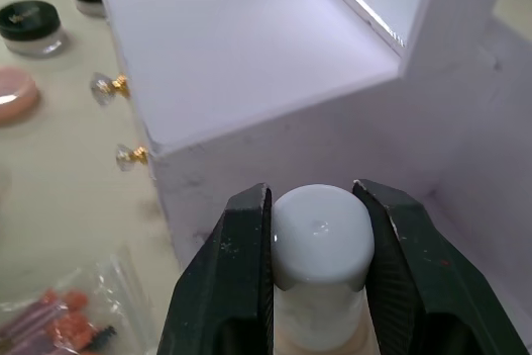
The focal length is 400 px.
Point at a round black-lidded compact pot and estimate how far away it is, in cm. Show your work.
Pixel: (29, 25)
Endpoints: (3, 39), (59, 19)
Size in pixels = √((59 - 3)² + (39 - 19)²) = 59 px
Actual size ≈ 5.1 cm
Depth = focal length × actual size / size in pixels = 400 × 5.1 / 59 = 34.6 cm
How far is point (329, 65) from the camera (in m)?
0.181
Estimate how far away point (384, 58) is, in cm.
18.5
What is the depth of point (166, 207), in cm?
17.1
